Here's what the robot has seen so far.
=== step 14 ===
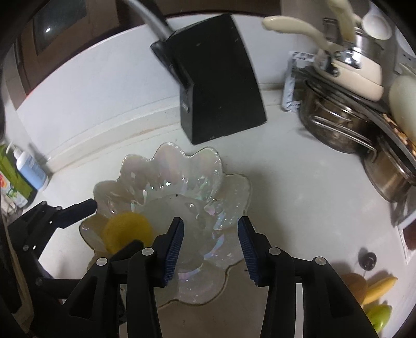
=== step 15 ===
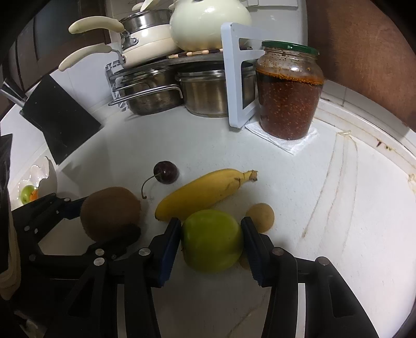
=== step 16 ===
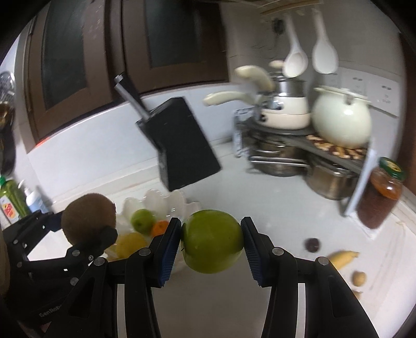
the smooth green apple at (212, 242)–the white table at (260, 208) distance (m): 0.269
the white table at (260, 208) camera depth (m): 0.338
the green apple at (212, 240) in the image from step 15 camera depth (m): 0.093
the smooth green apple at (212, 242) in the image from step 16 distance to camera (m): 0.094
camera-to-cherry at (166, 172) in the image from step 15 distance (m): 0.175
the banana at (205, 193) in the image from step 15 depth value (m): 0.143
